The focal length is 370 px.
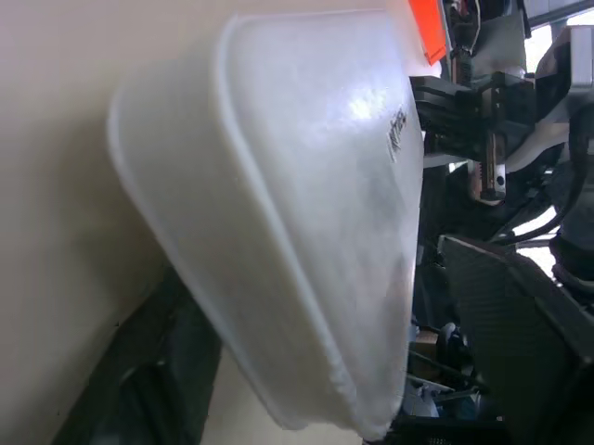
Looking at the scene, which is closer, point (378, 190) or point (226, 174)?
point (226, 174)

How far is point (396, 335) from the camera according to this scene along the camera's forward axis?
0.303 ft

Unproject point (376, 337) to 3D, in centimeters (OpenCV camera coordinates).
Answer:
(1.7, 2.4, 7.8)

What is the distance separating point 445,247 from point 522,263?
0.024 m

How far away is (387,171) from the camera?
106 mm

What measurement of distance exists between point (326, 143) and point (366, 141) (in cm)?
2.5

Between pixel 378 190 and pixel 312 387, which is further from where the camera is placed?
pixel 378 190

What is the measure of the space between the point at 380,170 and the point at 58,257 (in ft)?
0.257

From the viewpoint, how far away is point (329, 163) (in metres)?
0.072

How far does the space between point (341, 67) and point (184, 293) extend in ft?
0.206

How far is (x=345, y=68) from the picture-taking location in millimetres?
90

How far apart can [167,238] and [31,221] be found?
1.07 inches

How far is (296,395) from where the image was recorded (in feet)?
0.234

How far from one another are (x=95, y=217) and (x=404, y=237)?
3.29 inches

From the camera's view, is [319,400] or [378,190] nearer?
[319,400]

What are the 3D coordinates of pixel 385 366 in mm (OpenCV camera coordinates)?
(19, 31, 79)

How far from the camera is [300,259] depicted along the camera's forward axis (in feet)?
0.190

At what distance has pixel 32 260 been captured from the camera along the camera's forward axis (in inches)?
2.59

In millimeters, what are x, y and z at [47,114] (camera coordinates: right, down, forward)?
(-47, -21, 69)

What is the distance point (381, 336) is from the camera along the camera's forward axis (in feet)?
0.266

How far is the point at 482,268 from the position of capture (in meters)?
0.079
